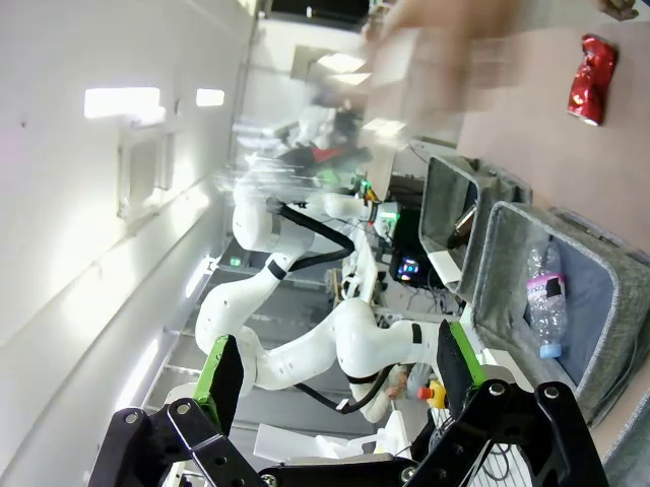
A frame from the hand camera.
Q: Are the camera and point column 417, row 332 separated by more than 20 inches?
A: yep
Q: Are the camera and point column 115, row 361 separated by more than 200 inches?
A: nope
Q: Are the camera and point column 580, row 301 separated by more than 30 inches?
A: nope
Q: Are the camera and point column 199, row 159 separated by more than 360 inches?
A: nope
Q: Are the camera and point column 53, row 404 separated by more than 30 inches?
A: yep
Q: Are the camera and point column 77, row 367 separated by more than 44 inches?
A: yep
